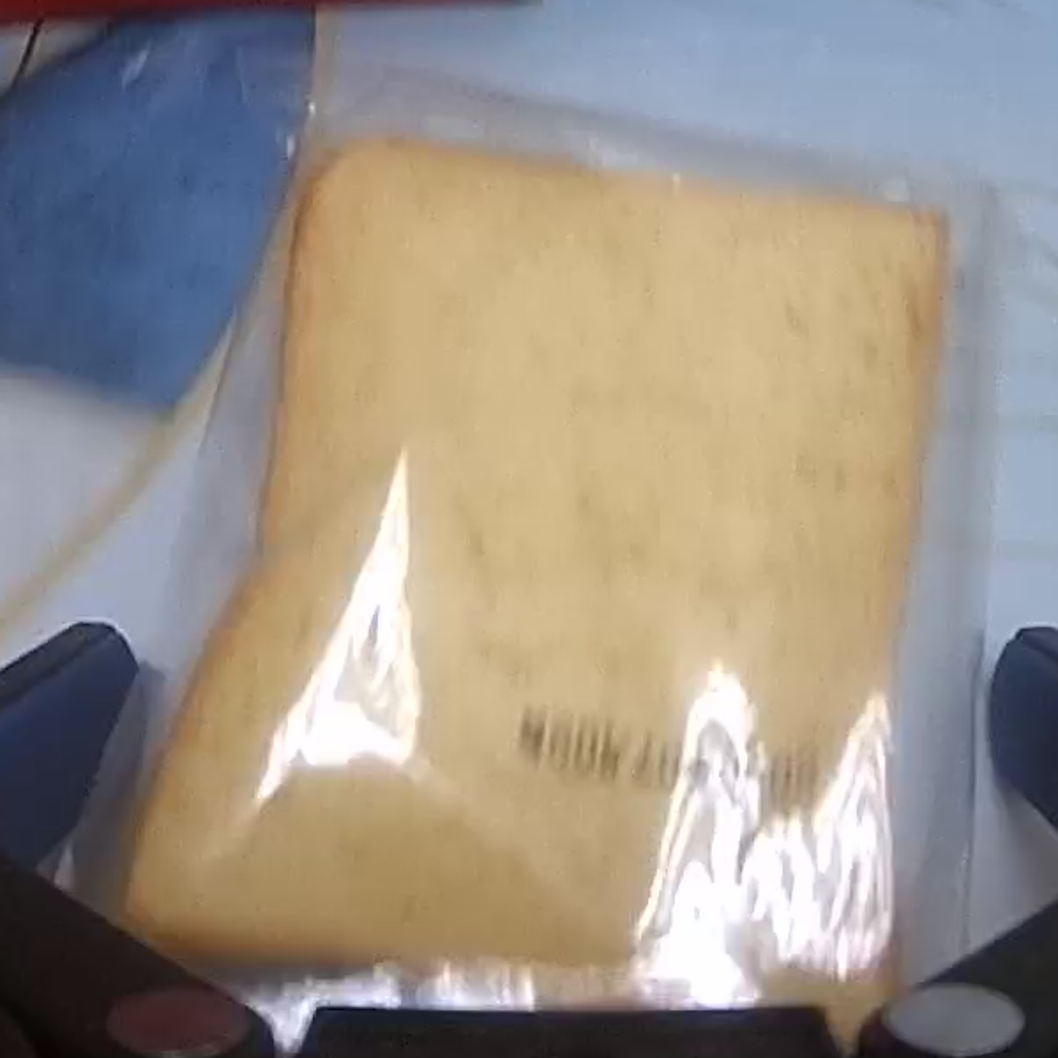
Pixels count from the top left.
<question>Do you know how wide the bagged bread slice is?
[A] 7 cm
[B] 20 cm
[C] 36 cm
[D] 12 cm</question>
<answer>[A] 7 cm</answer>
